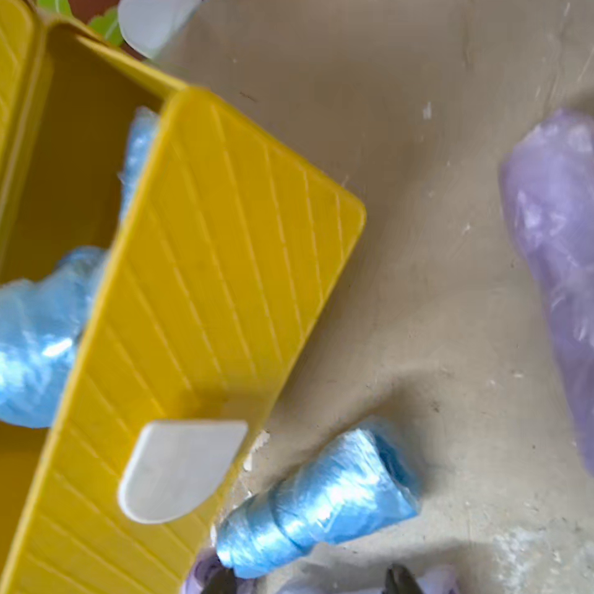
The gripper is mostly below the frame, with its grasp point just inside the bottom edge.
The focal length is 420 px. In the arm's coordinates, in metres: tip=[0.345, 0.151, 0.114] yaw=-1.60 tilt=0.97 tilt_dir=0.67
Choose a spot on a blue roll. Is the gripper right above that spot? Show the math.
Blue roll: at (352, 494)
Spot straight below the gripper: (483, 533)
Error right in the picture ≈ -0.041 m
Error up in the picture ≈ 0.013 m
Picture right, in the arm's axes = (cos(yaw), sin(yaw)) = (cos(-1.60), sin(-1.60)) = (-0.029, -1.000)
Picture up, in the arm's axes = (-sin(yaw), cos(yaw)) = (1.000, -0.029)
Move = error right × picture right + error up × picture up = -0.041 × (-0.029, -1.000) + 0.013 × (1.000, -0.029) = (0.014, 0.041) m
Goal = tip + move = (0.345, 0.151) + (0.014, 0.041) = (0.359, 0.192) m
Length of the move = √(0.014² + 0.041²) = 0.043 m
Lined up (within 0.02 m)? 0.043 ≥ 0.02, so no
